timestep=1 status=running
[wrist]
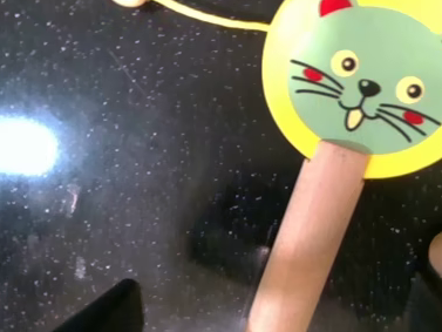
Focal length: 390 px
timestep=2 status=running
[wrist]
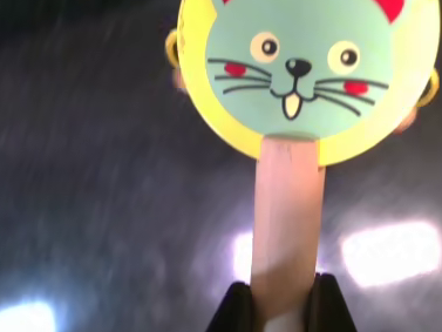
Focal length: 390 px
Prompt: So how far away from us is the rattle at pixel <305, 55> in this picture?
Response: Approximately 76 mm.

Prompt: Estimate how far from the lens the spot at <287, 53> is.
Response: Approximately 77 mm.

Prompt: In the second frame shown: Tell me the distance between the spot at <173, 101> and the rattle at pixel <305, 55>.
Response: Approximately 164 mm.

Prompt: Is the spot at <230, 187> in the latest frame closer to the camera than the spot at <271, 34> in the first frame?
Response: No.

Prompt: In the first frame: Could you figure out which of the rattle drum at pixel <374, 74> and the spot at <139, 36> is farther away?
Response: The spot at <139, 36>.

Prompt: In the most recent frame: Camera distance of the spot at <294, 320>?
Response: Approximately 83 mm.

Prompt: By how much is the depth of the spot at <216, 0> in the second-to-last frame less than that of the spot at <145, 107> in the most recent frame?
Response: 139 mm.

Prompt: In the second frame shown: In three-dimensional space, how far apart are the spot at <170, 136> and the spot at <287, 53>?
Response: Approximately 163 mm.

